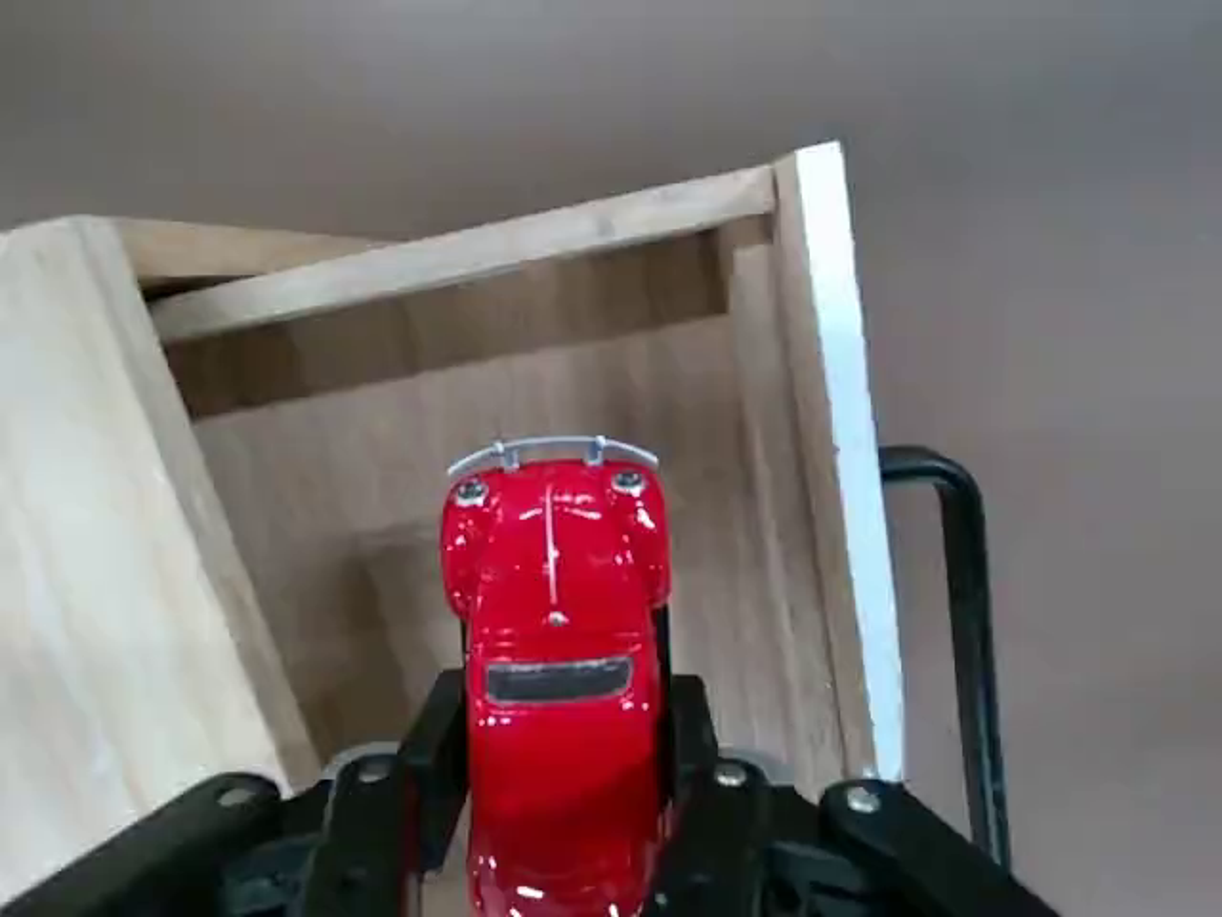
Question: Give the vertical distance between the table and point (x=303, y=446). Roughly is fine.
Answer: About 13 centimetres.

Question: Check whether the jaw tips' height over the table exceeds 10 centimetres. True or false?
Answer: True.

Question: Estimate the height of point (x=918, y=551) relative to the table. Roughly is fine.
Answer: About 0 centimetres.

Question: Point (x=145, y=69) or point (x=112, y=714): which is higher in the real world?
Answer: Point (x=112, y=714).

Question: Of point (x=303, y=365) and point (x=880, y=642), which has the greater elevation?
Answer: Point (x=880, y=642).

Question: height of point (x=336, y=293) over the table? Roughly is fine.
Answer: About 17 centimetres.

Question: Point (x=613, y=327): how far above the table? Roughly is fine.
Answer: About 12 centimetres.

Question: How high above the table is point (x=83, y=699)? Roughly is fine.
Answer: About 21 centimetres.

